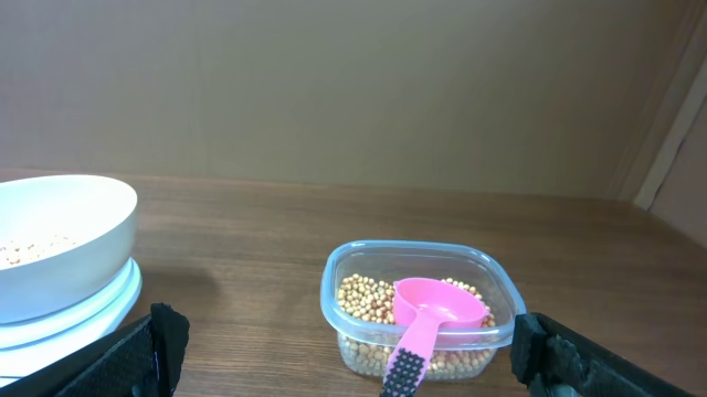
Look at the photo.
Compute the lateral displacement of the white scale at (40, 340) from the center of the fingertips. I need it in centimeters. 24.1 centimeters left, more or less.
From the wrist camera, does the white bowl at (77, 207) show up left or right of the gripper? The answer is left.
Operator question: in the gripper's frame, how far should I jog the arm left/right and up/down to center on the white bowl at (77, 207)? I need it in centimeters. Move the gripper 28.7 centimeters left and 9.3 centimeters down.
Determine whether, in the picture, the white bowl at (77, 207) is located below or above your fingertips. The white bowl at (77, 207) appears above the fingertips in the picture.
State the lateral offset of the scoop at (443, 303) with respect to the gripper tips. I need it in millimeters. 79 millimeters right or so.
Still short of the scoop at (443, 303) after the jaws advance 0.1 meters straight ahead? Yes.
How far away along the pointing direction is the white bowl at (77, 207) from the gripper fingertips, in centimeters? About 26.0 centimeters along the axis.
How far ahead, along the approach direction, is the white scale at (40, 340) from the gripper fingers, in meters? 0.131 meters along the approach axis.
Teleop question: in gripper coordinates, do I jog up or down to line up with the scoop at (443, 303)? For pointing at the scoop at (443, 303), the required vertical shift in gripper coordinates is down.
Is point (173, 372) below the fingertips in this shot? Yes.
